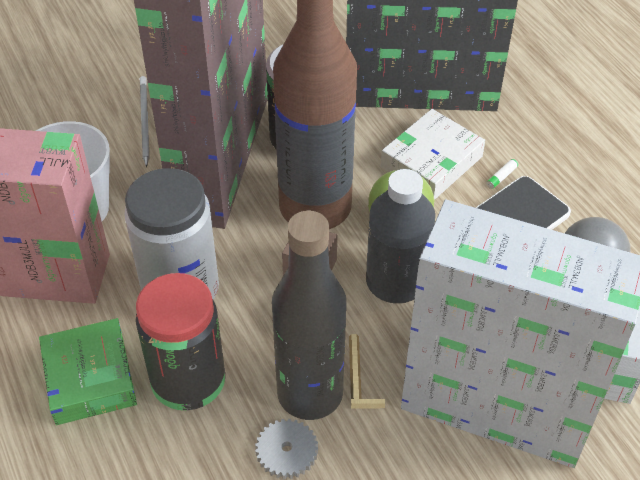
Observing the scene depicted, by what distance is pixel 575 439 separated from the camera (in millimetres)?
843

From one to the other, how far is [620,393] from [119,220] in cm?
51.9

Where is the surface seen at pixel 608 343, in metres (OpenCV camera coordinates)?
(0.207, 0.074, 0.735)

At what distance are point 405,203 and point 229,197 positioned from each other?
22.3cm

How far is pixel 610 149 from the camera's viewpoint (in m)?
1.12

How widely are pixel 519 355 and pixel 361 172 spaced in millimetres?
366

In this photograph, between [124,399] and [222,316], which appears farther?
[222,316]

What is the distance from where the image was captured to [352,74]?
912 mm

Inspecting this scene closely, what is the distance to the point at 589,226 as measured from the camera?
0.96m

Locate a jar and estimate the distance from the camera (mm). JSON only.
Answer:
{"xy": [180, 341], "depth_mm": 827}

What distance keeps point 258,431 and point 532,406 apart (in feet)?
0.78

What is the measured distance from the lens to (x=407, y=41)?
3.554 ft

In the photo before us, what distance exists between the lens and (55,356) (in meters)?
0.91

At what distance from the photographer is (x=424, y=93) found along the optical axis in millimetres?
1139

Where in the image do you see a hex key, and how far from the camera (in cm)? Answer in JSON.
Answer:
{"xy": [357, 378], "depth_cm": 92.4}

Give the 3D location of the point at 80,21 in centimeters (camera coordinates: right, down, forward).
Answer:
(-29.4, -26.8, 125.6)

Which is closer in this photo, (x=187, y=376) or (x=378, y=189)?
(x=187, y=376)

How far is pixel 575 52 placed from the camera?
4.006ft
